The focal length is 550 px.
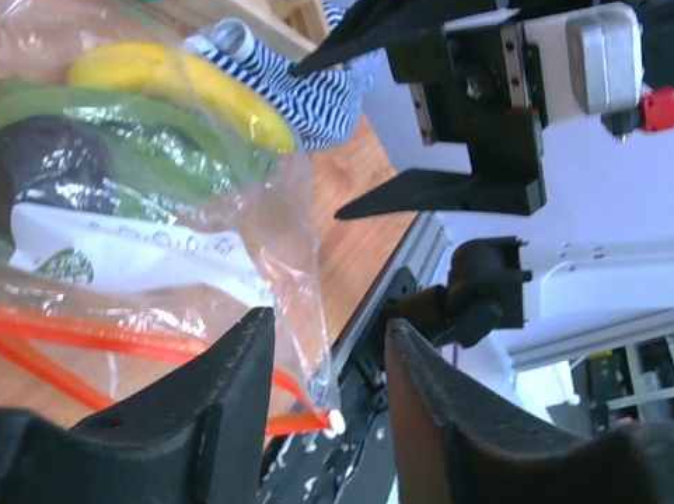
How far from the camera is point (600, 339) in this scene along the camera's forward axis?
31.77 inches

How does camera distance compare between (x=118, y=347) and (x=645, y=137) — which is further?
(x=645, y=137)

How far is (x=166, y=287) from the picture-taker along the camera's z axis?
23.7cm

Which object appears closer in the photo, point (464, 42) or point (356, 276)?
point (464, 42)

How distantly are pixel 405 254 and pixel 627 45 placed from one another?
462 mm

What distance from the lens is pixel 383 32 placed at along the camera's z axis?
29.9cm

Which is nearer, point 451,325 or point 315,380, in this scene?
point 315,380

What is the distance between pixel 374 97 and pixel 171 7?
416 mm

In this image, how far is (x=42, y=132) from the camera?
9.62 inches

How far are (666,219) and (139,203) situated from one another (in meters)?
0.73

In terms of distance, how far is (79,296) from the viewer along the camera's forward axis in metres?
0.21

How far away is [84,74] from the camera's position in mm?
327

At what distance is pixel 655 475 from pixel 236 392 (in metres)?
0.07

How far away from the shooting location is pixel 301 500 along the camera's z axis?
0.38 meters

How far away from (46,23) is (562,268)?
0.44 m

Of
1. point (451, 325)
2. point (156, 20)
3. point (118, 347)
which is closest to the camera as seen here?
point (118, 347)

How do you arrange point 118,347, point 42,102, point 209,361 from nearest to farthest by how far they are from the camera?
1. point 209,361
2. point 118,347
3. point 42,102

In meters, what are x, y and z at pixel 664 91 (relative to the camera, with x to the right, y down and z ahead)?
(0.159, -0.078, 0.265)

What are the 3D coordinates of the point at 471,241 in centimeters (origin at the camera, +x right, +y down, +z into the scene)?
(13.2, -1.0, 54.2)

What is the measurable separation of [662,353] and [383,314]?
5574mm

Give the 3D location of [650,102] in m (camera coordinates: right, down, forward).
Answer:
(0.152, -0.072, 0.264)

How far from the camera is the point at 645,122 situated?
26.5cm

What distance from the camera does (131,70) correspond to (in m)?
0.34
